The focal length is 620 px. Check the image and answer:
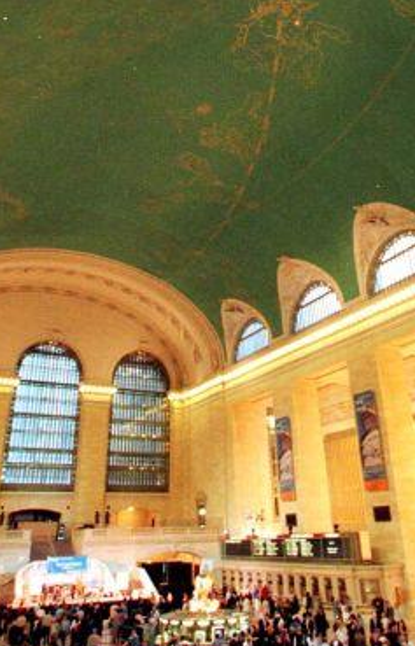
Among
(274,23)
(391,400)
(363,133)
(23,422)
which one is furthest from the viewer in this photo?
(23,422)

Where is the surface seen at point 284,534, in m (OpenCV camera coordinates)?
(2.74, 7.19, 22.99)

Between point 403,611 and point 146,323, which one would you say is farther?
point 146,323

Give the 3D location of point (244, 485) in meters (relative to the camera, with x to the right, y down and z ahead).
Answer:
(1.59, 6.57, 27.26)

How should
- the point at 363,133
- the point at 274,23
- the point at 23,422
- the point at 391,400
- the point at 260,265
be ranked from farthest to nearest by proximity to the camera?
the point at 23,422 > the point at 260,265 > the point at 391,400 > the point at 363,133 > the point at 274,23

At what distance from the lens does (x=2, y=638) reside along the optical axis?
1841 cm

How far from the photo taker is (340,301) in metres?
21.8

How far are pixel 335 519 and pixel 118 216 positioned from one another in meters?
14.9

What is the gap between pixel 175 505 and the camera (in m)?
31.7

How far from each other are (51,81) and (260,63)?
5.12m

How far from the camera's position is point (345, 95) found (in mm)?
15573

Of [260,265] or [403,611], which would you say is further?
[260,265]

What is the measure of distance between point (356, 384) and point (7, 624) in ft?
39.1

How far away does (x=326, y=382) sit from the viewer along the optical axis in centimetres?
2491

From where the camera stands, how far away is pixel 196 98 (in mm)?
16202

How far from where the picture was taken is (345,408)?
2657 cm

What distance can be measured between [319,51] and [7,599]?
64.6ft

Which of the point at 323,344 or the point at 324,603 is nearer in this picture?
the point at 324,603

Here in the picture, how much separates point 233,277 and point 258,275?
1326 mm

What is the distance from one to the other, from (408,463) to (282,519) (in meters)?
8.05

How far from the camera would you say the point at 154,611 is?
17.8m

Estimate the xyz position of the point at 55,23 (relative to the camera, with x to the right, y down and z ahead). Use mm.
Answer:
(-3129, -6153, 12181)

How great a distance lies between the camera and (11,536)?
24551 millimetres
